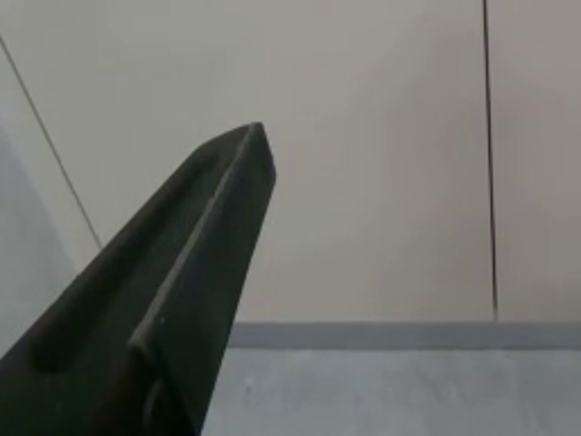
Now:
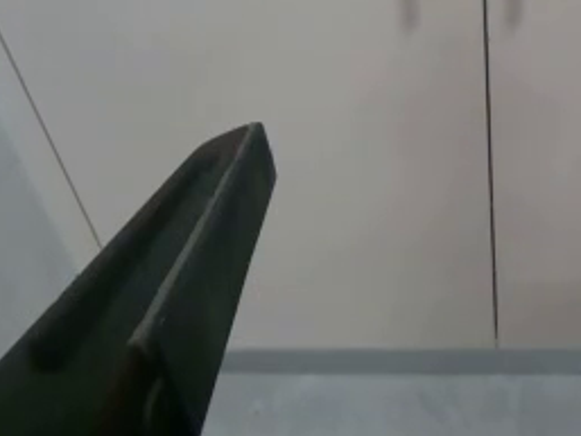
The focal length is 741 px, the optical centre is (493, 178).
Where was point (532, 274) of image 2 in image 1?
[532, 242]
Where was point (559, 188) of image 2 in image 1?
[561, 149]
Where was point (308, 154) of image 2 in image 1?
[298, 113]
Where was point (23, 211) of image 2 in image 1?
[0, 174]
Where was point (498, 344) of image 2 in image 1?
[497, 316]
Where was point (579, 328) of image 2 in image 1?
out of view
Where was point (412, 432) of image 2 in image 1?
[409, 409]
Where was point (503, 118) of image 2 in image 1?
[501, 73]
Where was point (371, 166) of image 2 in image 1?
[364, 125]
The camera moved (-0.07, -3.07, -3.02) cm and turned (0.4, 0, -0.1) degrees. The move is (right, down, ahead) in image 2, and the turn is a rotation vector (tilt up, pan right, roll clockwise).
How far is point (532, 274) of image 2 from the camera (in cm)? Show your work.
In image 1: (532, 242)
Lens distortion: small
With the camera's turn undone = (532, 242) rotated by (-0.4, 0, 0.1) degrees = (532, 247)
Shift in y = 247 − 274 = -27 px
Pixels from centre = 247 − 178 = 69 px
Depth = (focal length × move down − pixels from centre × move ahead) ÷ shift = (741 × (-3.07) − 69 × (-3.02)) ÷ (-27) = (-2274.87 − (-208.38)) ÷ (-27) = -2066.49 ÷ (-27) = 76.5 cm
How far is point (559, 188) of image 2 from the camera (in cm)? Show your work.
In image 1: (561, 149)
Lens distortion: small
With the camera's turn undone = (561, 149) rotated by (-0.4, 0, 0.1) degrees = (561, 154)
Shift in y = 154 − 188 = -34 px
Pixels from centre = 154 − 178 = -24 px
Depth = (focal length × move down − pixels from centre × move ahead) ÷ shift = (741 × (-3.07) − (-24) × (-3.02)) ÷ (-34) = (-2274.87 − 72.48) ÷ (-34) = -2347.35 ÷ (-34) = 69.0 cm
